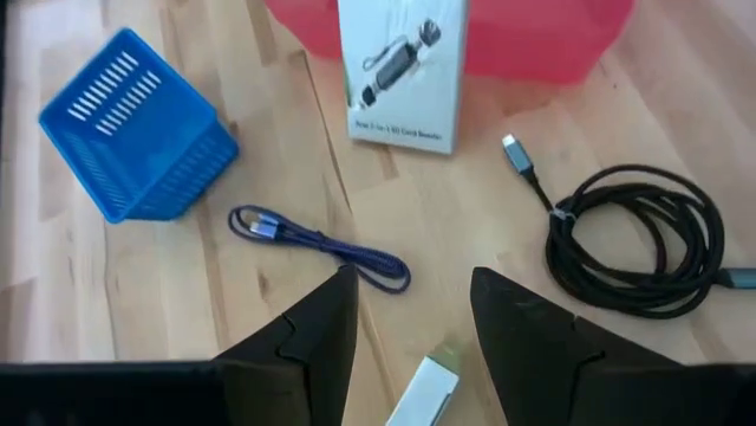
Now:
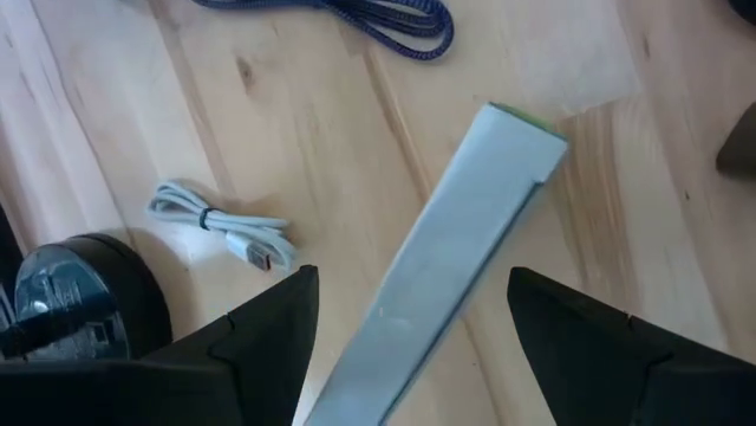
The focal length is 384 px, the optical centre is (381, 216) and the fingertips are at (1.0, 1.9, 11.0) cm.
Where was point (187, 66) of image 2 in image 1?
[218, 273]
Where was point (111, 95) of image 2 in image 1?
[146, 287]
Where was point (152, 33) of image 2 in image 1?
[196, 247]
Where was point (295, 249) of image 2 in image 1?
out of view
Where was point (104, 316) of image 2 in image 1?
out of view
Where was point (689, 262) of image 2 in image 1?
out of view
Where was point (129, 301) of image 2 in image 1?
out of view
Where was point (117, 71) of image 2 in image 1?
[158, 271]
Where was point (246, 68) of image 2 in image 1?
[264, 281]
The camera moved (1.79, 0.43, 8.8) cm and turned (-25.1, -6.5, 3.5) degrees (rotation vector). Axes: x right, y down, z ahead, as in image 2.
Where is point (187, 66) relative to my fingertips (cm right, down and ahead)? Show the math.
Match in image 1: (218, 273)
Lens distortion: small
Without the rotation = (218, 273) rotated by (25.1, 6.5, -3.5) degrees = (263, 111)
Disparity in x = 263 - 187 = 76 px
Pixels from centre = 263 - 381 = -118 px
Depth = (focal length * move right - pixels from centre * move ahead) / disparity = (384 * 1.79 - (-118) * 8.8) / 76 = (687.36 - (-1038.4)) / 76 = 1725.76 / 76 = 22.7 cm
Right of the camera ≈ -11.6 cm
Down from the camera ≈ -9.0 cm
Offset = (right, down, depth) - fingertips = (-11.6, -9.0, 22.7) - (1.0, 1.9, 11.0) = (-12.6, -10.9, 11.7) cm
Would closing now pinch that exact spot? no
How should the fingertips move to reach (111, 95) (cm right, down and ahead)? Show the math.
Match in image 1: (146, 287)
Lens distortion: small
Without the rotation = (146, 287) rotated by (25.1, 6.5, -3.5) degrees = (200, 129)
Disparity in x = 200 - 111 = 89 px
Pixels from centre = 200 - 381 = -181 px
Depth = (focal length * move right - pixels from centre * move ahead) / disparity = (384 * 1.79 - (-181) * 8.8) / 89 = (687.36 - (-1592.8)) / 89 = 2280.16 / 89 = 25.6 cm
Right of the camera ≈ -18.2 cm
Down from the camera ≈ -8.2 cm
Offset = (right, down, depth) - fingertips = (-18.2, -8.2, 25.6) - (1.0, 1.9, 11.0) = (-19.2, -10.1, 14.6) cm
Would closing now pinch that exact spot? no
